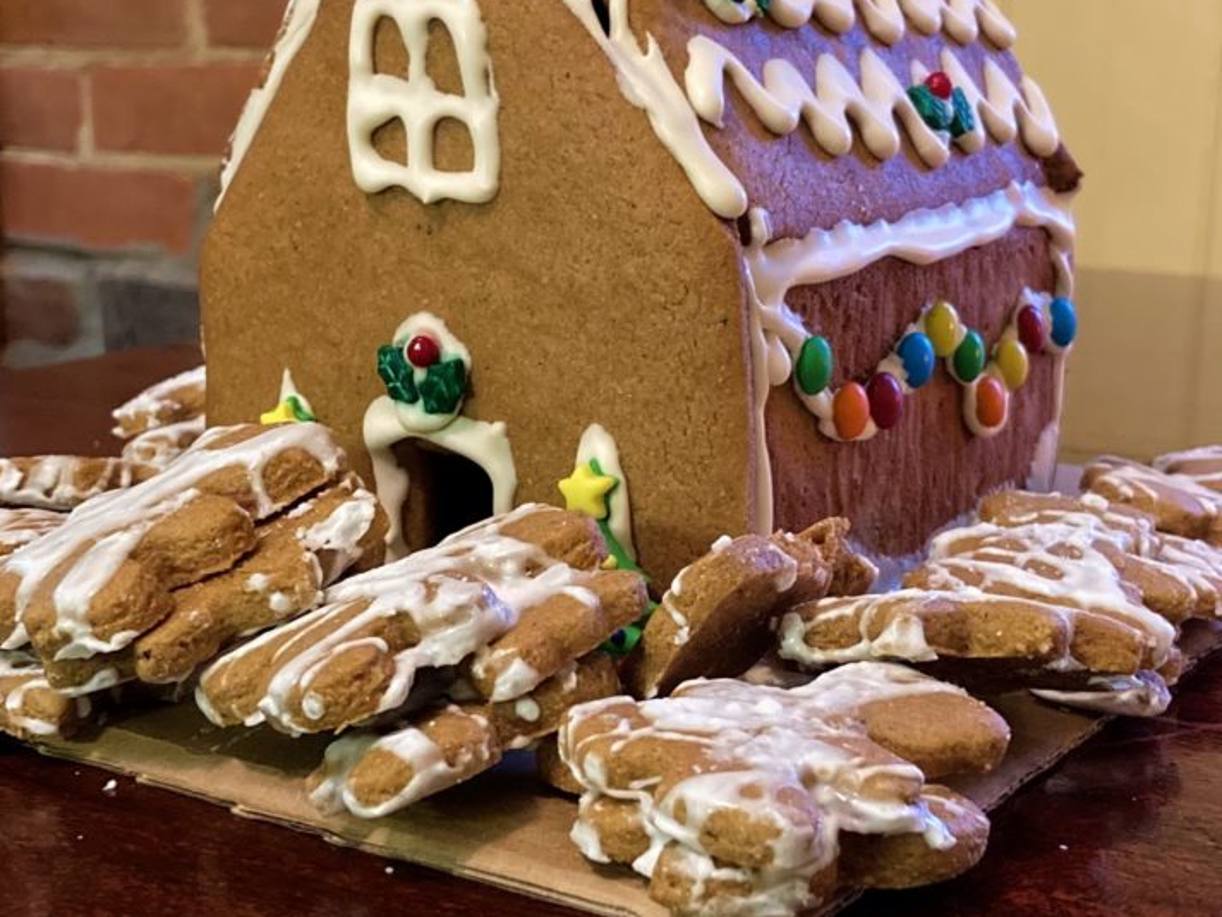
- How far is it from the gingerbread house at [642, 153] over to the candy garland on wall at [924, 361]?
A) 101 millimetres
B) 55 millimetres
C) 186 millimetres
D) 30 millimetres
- A) 101 millimetres
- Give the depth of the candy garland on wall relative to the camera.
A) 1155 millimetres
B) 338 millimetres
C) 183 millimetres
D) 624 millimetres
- D) 624 millimetres
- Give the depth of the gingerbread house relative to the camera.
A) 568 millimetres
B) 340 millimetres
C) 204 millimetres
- A) 568 millimetres
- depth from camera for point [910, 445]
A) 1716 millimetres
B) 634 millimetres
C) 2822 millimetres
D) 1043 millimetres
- B) 634 millimetres
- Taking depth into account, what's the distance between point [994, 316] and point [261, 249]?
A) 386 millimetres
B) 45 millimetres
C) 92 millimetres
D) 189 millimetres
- D) 189 millimetres
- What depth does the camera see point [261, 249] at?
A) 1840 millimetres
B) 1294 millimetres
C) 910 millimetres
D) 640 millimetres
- D) 640 millimetres
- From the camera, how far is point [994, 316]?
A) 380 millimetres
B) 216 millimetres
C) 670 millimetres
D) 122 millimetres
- C) 670 millimetres
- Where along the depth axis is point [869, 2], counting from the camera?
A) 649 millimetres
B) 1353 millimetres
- A) 649 millimetres
